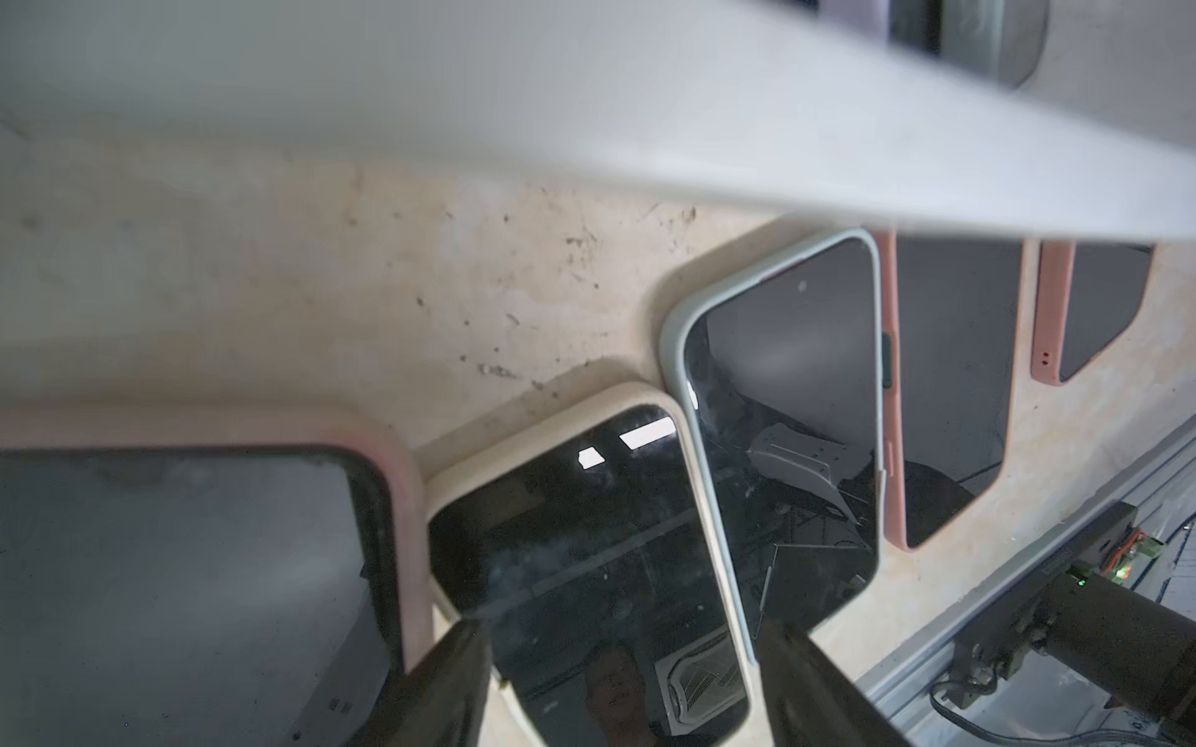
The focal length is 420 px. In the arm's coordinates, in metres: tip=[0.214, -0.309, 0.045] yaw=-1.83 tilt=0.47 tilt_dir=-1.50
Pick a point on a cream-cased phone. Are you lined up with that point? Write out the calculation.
Cream-cased phone: at (570, 538)
Spot straight below the gripper: (575, 566)
Gap right in the image ~ -0.001 m
Gap up in the image ~ 0.009 m
Image right, in the arm's axes = (cos(yaw), sin(yaw)) = (cos(-1.83), sin(-1.83)) = (-0.256, -0.967)
Image up, in the arm's axes = (-sin(yaw), cos(yaw)) = (0.967, -0.256)
Move = gap right * image right + gap up * image up = -0.001 * (-0.256, -0.967) + 0.009 * (0.967, -0.256) = (0.009, -0.001) m
Target = tip + move = (0.214, -0.309) + (0.009, -0.001) = (0.223, -0.310) m
Length of the move = sqrt(0.009**2 + (-0.001)**2) = 0.009 m
Lined up (within 0.02 m)? 0.009 < 0.02, so yes
